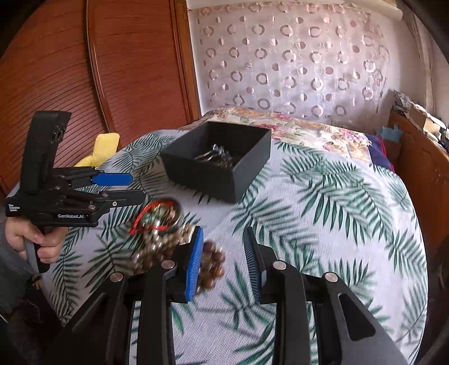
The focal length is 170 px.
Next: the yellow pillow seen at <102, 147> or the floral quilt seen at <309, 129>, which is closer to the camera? The yellow pillow
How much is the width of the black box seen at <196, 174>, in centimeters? 15.5 cm
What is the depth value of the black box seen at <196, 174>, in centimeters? 22.2 cm
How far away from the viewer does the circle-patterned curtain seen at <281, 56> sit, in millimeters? 1403 mm
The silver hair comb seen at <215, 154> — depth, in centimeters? 27.8 cm
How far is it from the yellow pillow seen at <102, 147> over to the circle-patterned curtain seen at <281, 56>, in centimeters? 190.4 cm
